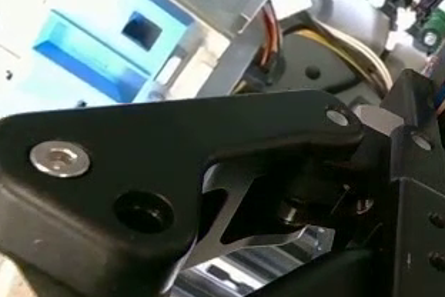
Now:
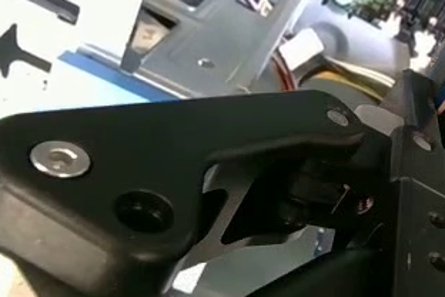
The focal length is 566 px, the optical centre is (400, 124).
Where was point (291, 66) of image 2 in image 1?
[278, 17]
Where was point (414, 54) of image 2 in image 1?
[393, 28]
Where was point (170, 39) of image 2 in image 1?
out of view
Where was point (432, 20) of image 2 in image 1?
out of view
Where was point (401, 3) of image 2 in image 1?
out of view
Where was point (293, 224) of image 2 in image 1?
on the gripper
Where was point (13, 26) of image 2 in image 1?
out of view
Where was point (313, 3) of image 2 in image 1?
out of view
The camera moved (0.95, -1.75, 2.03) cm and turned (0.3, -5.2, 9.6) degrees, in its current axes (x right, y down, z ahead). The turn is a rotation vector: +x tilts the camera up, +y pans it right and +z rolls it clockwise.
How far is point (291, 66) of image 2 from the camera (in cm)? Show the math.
In image 1: (278, 17)
Lens distortion: small
Corrected for the turn = (278, 17) rotated by (-0.3, 5.2, -9.6) degrees = (315, 39)
Parallax in y = 39 - 66 = -27 px
Pixels from centre = 39 - 124 = -85 px
Depth = (focal length * move down - pixels from centre * move ahead) / parallax = (566 * (-1.75) - (-85) * 2.03) / (-27) = (-990.5 - (-172.55)) / (-27) = -817.95 / (-27) = 30.3 cm
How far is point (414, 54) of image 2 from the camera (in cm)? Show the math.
In image 1: (393, 28)
Lens distortion: small
Corrected for the turn = (393, 28) rotated by (-0.3, 5.2, -9.6) degrees = (428, 29)
Parallax in y = 29 - 54 = -25 px
Pixels from centre = 29 - 124 = -95 px
Depth = (focal length * move down - pixels from centre * move ahead) / parallax = (566 * (-1.75) - (-95) * 2.03) / (-25) = (-990.5 - (-192.85)) / (-25) = -797.65 / (-25) = 31.9 cm
